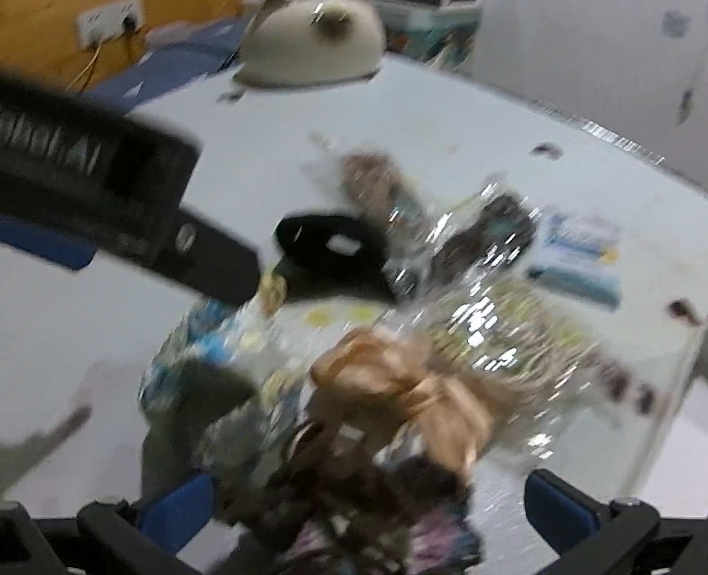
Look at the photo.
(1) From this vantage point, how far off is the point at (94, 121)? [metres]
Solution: 0.068 metres
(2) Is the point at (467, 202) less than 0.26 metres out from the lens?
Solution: no
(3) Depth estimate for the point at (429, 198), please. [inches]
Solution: 14.9 inches
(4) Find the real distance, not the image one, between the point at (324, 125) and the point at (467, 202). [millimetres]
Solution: 183 millimetres
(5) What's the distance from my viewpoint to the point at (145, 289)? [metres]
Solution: 0.300 metres
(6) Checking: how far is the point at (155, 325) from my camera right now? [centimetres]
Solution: 27.8 centimetres
